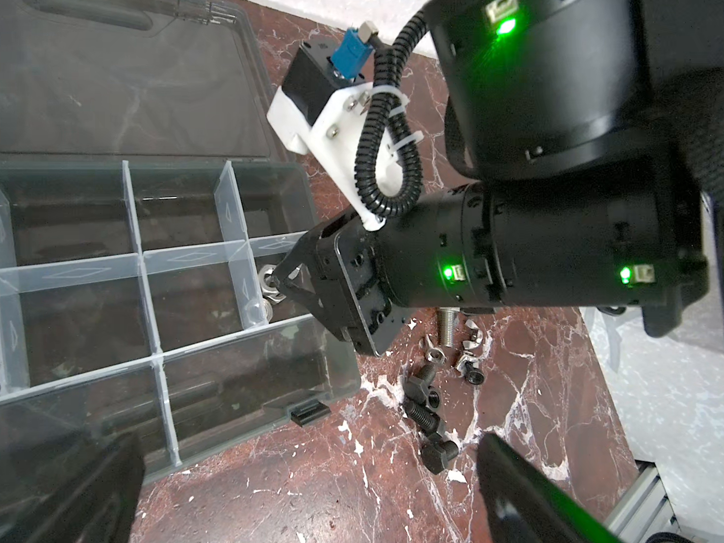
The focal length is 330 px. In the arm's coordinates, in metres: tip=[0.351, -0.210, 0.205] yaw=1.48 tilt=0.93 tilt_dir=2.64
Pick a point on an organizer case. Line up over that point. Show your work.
Organizer case: at (336, 366)
Spot straight below the gripper: (189, 421)
Offset right in the picture ≈ 0.124 m
Offset up in the picture ≈ 0.041 m
Picture right, in the arm's axes = (cos(yaw), sin(yaw)) = (cos(1.48), sin(1.48)) = (0.091, 0.996)
Picture up, in the arm's axes = (-sin(yaw), cos(yaw)) = (-0.996, 0.091)
Move = offset right × picture right + offset up × picture up = 0.124 × (0.091, 0.996) + 0.041 × (-0.996, 0.091) = (-0.030, 0.127) m
Target = tip + move = (0.351, -0.210) + (-0.030, 0.127) = (0.321, -0.083) m
Length of the move = √((-0.030)² + 0.127²) = 0.130 m
Lined up to begin with (within 0.02 m)? 0.130 ≥ 0.02, so no
